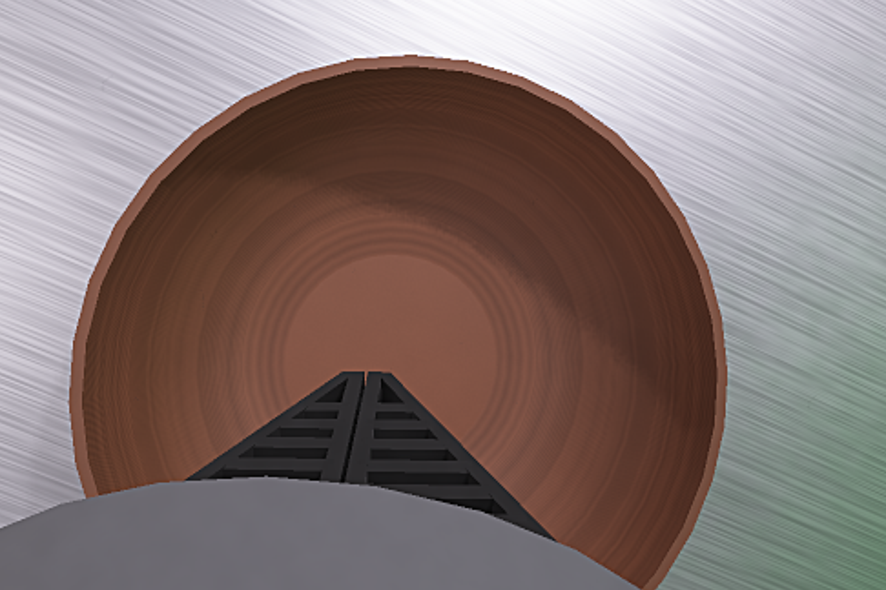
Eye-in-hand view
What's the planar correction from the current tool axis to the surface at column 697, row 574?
10.7 cm to the right, then 12.3 cm down

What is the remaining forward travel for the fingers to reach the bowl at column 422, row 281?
around 10.3 cm

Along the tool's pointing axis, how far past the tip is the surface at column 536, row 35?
around 14.3 cm

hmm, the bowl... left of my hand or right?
right

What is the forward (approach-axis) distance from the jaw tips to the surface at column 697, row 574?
around 8.7 cm

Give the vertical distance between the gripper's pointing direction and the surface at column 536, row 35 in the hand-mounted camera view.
5.3 cm up

